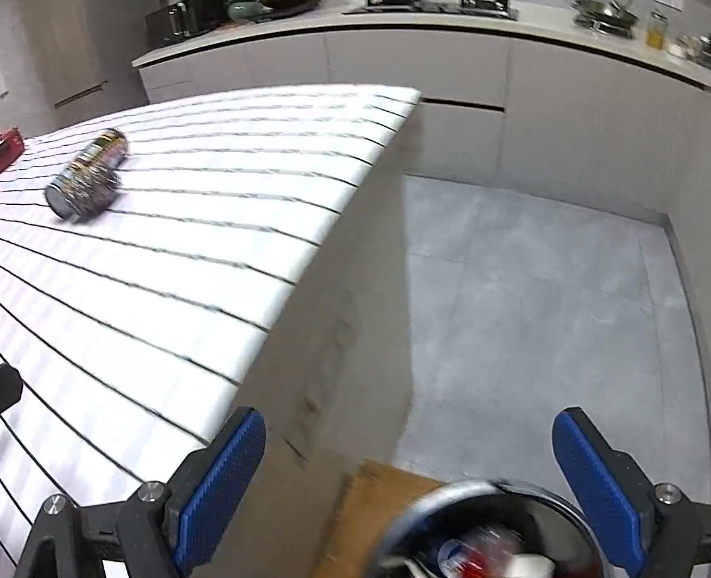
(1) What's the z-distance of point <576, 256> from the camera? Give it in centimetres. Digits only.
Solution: 136.4
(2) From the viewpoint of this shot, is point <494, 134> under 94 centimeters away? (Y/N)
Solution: N
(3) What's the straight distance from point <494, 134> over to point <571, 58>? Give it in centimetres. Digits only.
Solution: 49.1
